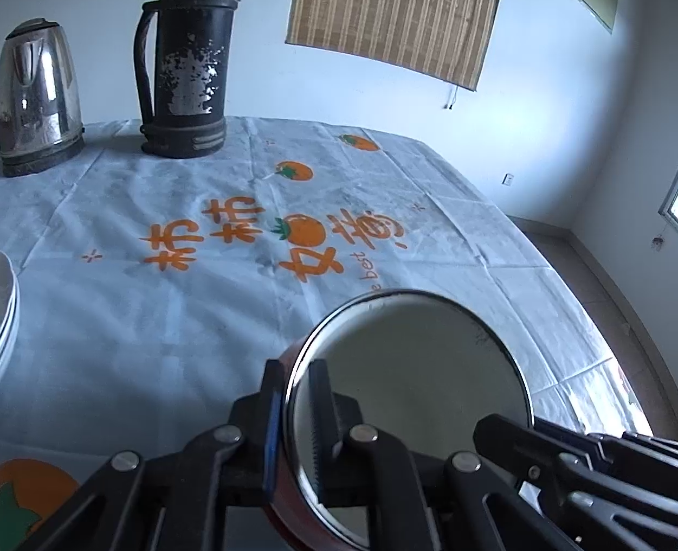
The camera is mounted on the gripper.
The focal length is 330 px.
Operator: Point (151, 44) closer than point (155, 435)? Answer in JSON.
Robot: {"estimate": false}
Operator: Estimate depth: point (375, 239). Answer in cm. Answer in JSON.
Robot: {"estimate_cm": 36.2}
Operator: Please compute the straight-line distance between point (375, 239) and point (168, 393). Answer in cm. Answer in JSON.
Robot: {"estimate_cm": 26.1}
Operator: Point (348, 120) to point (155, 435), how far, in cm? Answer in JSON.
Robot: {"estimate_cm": 187.7}
